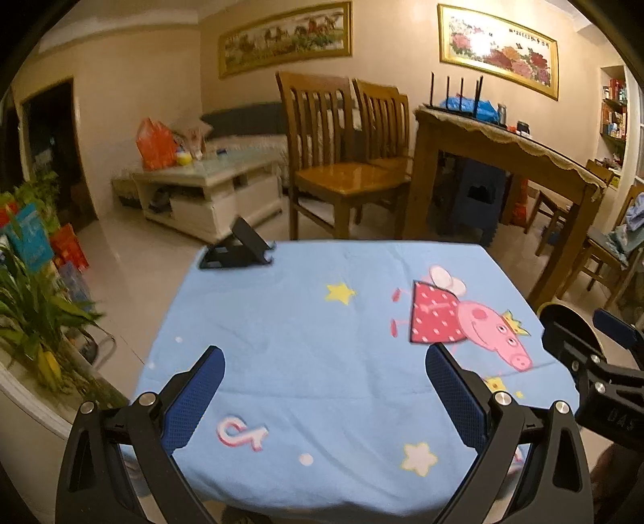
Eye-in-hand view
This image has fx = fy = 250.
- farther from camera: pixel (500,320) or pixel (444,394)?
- Pixel (500,320).
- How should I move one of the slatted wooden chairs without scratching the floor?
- Lift it by the backrest and the seat instead of dragging its legs across the tiles.
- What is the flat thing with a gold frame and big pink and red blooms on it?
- It is a framed picture of flowers hanging on the wall.
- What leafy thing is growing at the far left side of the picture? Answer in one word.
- Plant
